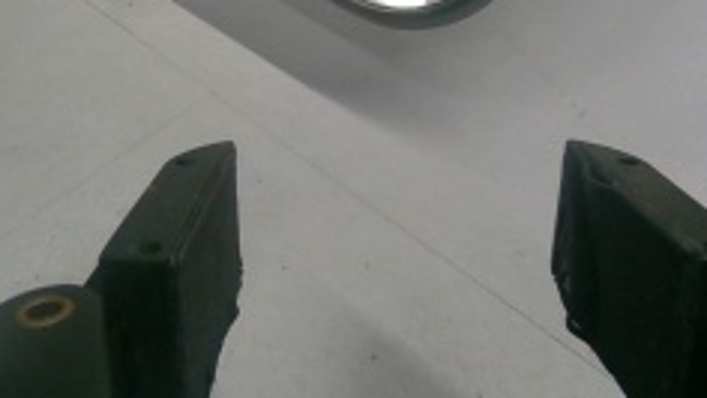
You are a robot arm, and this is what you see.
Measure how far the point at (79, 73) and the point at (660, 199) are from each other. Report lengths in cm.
Just about 15.7 cm.

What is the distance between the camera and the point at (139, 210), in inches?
3.1 in or so.

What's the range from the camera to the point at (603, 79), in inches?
8.1 in from the camera.

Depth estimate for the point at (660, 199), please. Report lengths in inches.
Roughly 3.2 in.

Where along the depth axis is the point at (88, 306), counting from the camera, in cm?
I'd estimate 6.7 cm.

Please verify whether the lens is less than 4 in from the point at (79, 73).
No.

